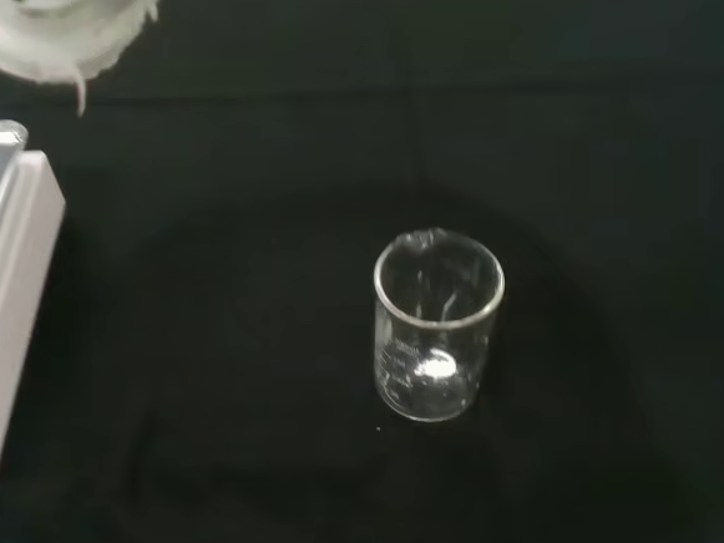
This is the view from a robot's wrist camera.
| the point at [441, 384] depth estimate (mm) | 424 |
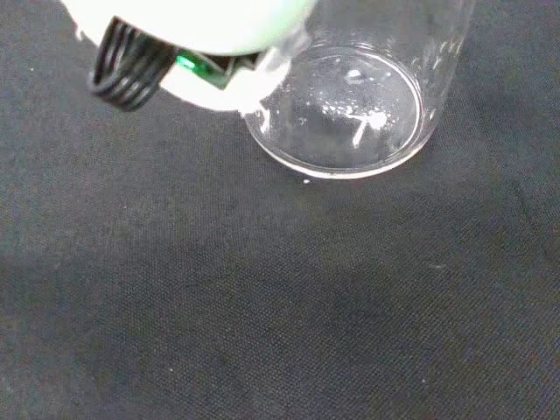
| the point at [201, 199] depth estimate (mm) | 158 |
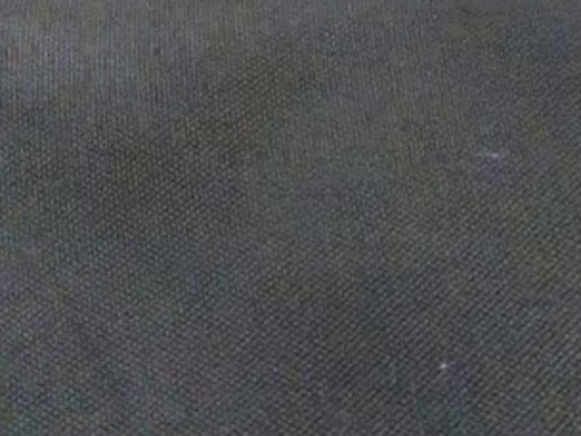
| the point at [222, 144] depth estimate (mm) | 163 |
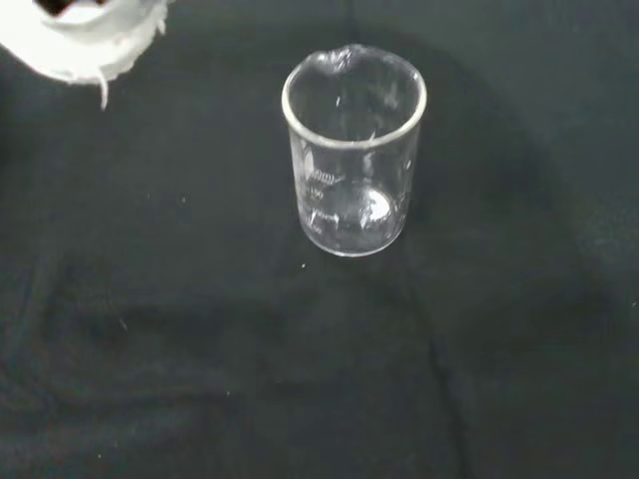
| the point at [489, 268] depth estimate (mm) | 342 |
